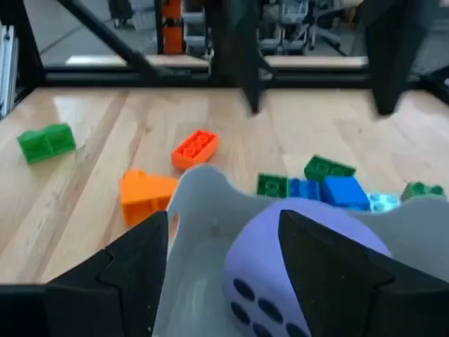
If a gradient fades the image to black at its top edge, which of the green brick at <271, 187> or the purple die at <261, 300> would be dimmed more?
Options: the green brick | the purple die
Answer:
the green brick
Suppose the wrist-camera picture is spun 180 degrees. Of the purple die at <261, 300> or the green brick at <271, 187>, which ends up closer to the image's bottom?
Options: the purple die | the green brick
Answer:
the green brick
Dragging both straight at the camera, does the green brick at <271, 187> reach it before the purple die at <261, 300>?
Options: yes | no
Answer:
no
